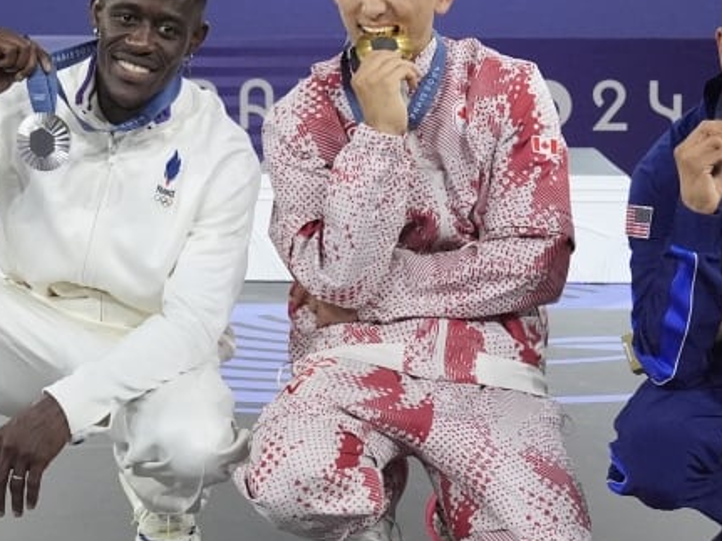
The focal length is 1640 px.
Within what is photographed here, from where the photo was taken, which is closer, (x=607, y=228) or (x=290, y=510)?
(x=290, y=510)

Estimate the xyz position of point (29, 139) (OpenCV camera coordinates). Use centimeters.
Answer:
(-51, -20, 257)

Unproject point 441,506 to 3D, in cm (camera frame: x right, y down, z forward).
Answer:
(13, 37, 259)

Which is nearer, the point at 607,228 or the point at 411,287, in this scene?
the point at 411,287

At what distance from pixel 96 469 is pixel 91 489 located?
0.15 m

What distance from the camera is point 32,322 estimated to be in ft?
8.54

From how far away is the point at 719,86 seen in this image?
255 centimetres

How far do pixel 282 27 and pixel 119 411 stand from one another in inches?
237

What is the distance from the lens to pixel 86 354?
2.62 meters

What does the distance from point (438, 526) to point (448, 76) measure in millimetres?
739

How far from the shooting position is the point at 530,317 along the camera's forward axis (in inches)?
106

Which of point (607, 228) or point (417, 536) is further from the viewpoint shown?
point (607, 228)

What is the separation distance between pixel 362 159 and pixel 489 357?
39 cm

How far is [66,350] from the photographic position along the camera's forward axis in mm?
2604

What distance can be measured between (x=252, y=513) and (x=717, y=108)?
1.10 m

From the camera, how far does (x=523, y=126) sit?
2627 millimetres

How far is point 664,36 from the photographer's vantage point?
824cm

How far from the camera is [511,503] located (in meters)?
2.40

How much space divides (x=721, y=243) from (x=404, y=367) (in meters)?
0.53

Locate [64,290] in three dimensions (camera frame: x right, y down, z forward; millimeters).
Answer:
(-484, 32, 2727)

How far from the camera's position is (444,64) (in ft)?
8.74
